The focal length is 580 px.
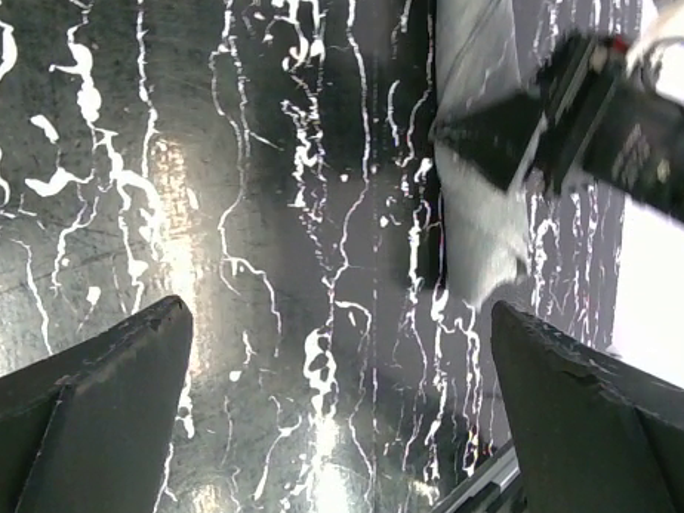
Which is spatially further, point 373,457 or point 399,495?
point 399,495

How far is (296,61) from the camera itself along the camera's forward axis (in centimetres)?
29.4

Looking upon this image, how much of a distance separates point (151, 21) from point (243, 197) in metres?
0.09

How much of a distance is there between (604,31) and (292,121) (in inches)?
18.18

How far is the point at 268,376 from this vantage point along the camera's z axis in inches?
12.48

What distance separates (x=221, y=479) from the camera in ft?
1.00

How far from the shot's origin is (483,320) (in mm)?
494

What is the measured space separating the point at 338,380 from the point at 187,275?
0.446ft

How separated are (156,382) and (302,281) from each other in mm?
207

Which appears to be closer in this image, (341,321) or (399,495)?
(341,321)

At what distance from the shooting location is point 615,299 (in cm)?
77.4

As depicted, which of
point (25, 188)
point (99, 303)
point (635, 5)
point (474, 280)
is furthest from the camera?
point (635, 5)

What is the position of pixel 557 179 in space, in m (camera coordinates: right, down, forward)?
(0.123, -0.044, 0.326)

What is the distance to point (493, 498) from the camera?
21.94 inches

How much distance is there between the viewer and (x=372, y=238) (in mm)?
365

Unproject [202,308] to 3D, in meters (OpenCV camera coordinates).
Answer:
(-0.066, 0.025, 0.277)

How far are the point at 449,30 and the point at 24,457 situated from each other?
1.150 feet

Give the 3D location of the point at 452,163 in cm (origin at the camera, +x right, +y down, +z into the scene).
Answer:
(7.4, -6.3, 38.5)

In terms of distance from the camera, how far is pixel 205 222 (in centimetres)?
27.0

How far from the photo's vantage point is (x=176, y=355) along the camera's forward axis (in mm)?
135

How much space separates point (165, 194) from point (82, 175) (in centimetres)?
3.7

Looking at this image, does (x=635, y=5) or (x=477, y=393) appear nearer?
(x=477, y=393)

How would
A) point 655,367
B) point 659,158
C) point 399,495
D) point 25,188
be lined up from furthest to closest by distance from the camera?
point 655,367
point 399,495
point 659,158
point 25,188
